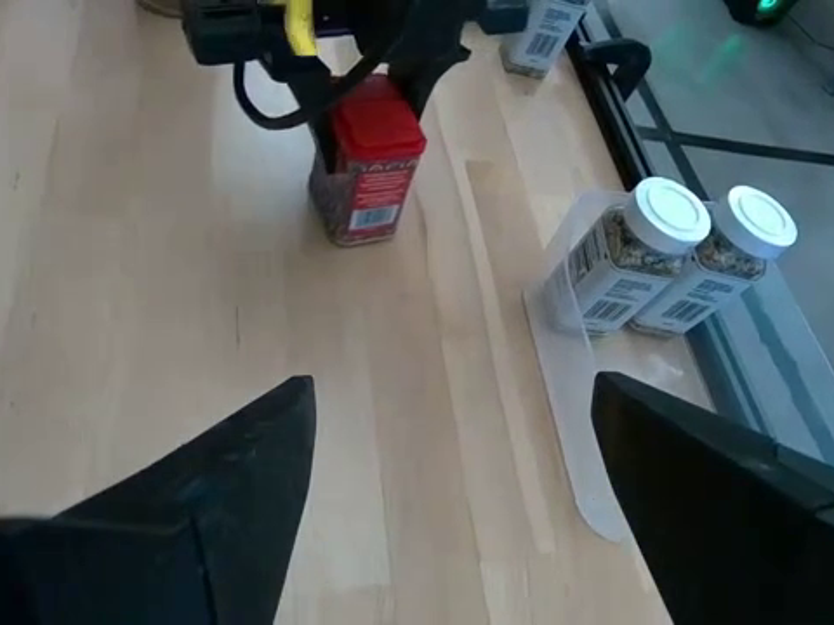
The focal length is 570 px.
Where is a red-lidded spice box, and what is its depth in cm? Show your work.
Pixel: (357, 197)
Opposite edges: (340, 243), (392, 85)
Apparent size = sqrt((392 - 340)**2 + (243 - 85)**2) = 166 px
Actual size ~ 9.8 cm
Depth = focal length * actual size / apparent size = 570 * 9.8 / 166 = 33.7 cm
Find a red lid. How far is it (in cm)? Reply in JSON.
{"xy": [376, 127], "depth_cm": 30.6}
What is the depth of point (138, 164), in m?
0.355
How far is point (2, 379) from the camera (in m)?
0.271
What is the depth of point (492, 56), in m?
0.525
